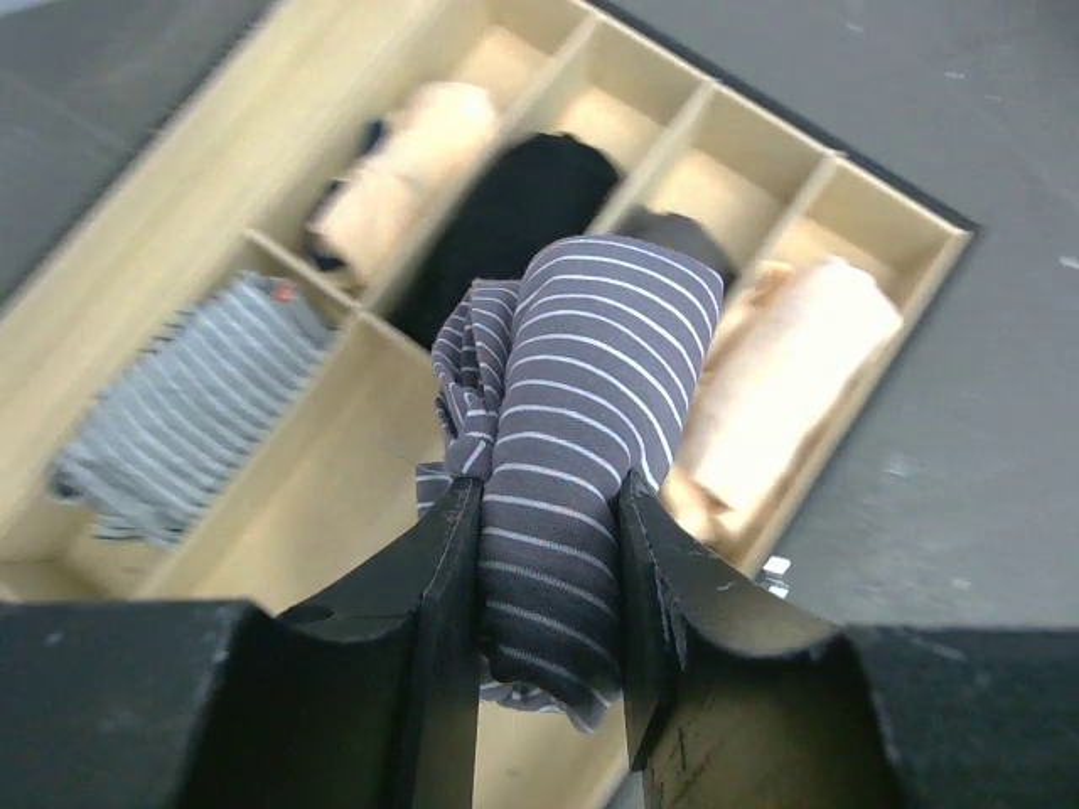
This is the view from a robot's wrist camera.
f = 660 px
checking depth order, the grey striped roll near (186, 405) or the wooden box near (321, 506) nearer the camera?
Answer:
the grey striped roll
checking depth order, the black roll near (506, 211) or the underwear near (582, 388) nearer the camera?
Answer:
the underwear
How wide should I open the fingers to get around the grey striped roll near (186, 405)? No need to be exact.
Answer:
5 cm
